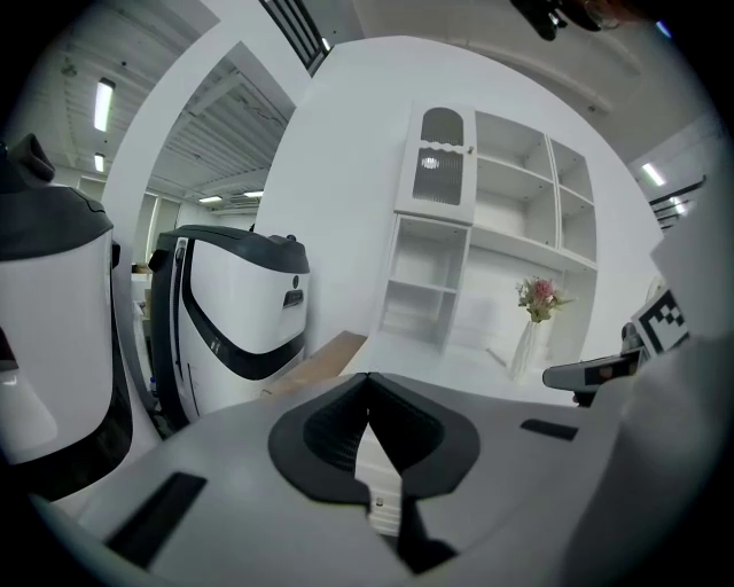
Prompt: Do you think the spot at (311, 259) or the spot at (270, 163) is closer to the camera? Answer in a sentence.
Response: That would be the spot at (311, 259).

Prompt: Need depth of the spot at (286, 140) from the camera. (Unit: mm) Tell me briefly.
Response: 1036mm or so.

Prompt: What depth does the camera see the spot at (496, 193) at? (Unit: mm) Tell me briefly.
Response: 713mm from the camera.

